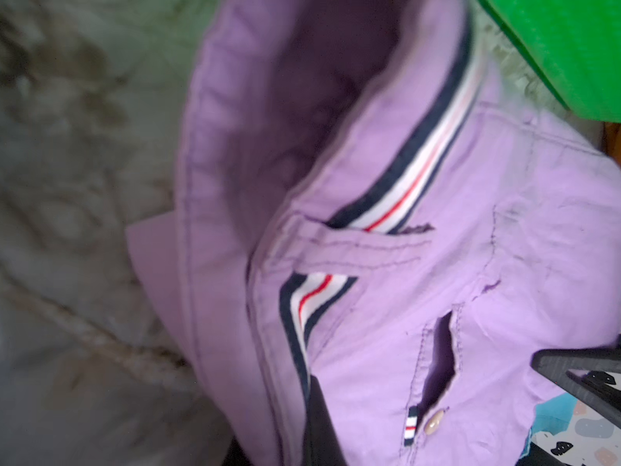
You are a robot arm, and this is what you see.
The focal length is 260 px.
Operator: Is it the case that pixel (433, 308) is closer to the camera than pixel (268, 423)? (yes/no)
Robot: No.
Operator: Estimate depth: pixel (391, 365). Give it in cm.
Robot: 11.7 cm.
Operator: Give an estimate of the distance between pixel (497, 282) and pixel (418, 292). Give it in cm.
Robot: 6.9 cm.
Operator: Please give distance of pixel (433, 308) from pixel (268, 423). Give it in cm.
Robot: 8.7 cm.
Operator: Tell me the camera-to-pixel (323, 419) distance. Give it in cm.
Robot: 7.0 cm.
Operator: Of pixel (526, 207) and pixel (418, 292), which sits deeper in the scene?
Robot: Pixel (526, 207).
